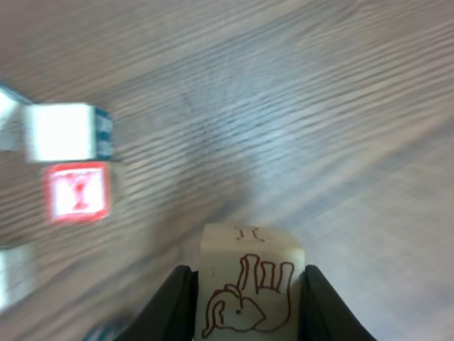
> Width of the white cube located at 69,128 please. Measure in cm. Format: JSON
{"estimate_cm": 3.3}
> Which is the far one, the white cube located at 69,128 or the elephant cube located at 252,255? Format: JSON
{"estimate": "white cube"}
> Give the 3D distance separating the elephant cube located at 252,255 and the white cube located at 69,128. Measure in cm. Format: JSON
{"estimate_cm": 14.8}
